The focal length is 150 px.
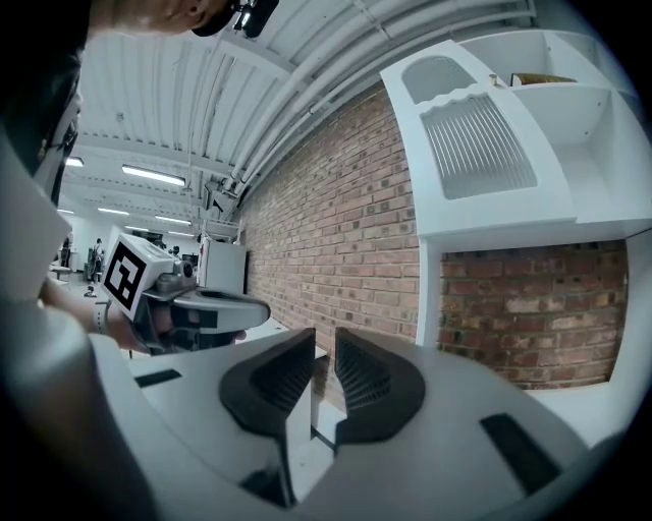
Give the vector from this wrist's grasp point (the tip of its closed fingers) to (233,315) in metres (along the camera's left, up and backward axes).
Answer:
(0.089, -0.010, -0.034)

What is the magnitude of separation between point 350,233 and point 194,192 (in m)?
4.208

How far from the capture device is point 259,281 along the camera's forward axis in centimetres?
165.4

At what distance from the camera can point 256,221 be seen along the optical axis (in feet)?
6.491

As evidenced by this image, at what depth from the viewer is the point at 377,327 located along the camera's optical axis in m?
0.623

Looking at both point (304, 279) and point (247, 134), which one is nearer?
point (304, 279)

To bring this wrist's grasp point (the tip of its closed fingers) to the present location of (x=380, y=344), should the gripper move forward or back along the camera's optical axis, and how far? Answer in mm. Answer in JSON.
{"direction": "back", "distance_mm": 25}

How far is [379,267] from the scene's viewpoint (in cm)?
65.4

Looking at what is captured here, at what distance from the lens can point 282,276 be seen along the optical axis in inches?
49.95

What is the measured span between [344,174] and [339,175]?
4.2cm

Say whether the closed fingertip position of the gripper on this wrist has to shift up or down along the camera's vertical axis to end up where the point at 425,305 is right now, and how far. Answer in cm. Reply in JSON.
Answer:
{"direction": "down", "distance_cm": 4.2}

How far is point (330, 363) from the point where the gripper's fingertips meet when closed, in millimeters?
889

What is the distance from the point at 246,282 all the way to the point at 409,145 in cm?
229.9

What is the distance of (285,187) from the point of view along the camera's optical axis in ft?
4.681

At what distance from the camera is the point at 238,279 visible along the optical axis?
1.882m

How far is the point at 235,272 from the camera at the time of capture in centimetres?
185.9

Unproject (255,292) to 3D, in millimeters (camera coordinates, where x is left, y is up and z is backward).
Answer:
(845, -446, -1727)

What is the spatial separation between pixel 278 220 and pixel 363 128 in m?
1.057

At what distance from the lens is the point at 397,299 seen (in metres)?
0.576

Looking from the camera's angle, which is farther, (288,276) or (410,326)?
(288,276)

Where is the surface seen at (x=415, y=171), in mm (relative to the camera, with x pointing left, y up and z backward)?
(-189, 178, -275)

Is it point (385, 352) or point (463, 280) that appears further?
point (463, 280)

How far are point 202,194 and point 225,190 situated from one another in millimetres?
1494

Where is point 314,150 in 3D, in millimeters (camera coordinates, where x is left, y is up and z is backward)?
(95, 892, -1151)

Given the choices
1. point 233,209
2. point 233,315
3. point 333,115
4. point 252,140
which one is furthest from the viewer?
point 233,209

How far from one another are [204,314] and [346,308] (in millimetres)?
707

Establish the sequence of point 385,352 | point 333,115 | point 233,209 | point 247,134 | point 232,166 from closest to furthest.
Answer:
point 385,352 < point 333,115 < point 247,134 < point 232,166 < point 233,209
